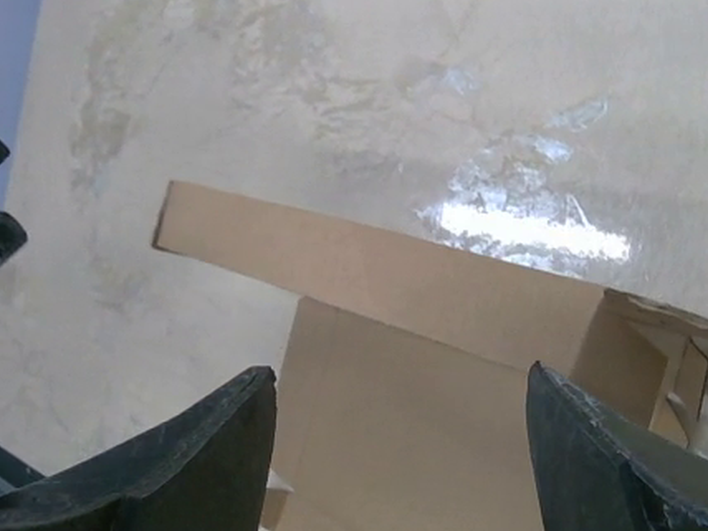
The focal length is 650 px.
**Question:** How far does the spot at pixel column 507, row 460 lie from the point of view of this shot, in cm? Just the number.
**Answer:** 31.8

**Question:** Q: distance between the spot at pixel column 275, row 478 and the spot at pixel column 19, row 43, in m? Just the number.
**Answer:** 0.538

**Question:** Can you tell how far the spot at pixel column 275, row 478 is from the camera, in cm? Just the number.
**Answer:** 40.8

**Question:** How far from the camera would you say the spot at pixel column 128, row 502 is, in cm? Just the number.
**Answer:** 7.3

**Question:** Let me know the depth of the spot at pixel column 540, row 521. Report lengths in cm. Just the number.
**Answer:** 30.3

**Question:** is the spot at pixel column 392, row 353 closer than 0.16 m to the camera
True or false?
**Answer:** False.

